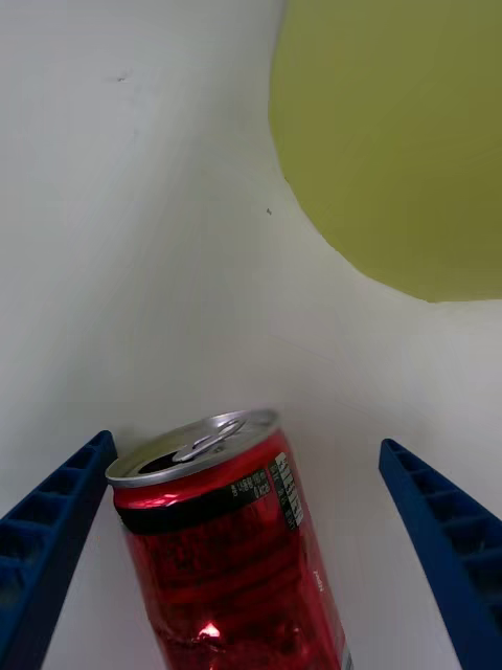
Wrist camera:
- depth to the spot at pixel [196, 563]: 3.7 inches
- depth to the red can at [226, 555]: 3.8 inches
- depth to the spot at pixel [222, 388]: 5.9 inches
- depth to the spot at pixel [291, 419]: 6.1 inches
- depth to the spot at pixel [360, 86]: 4.0 inches
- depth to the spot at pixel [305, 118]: 5.1 inches
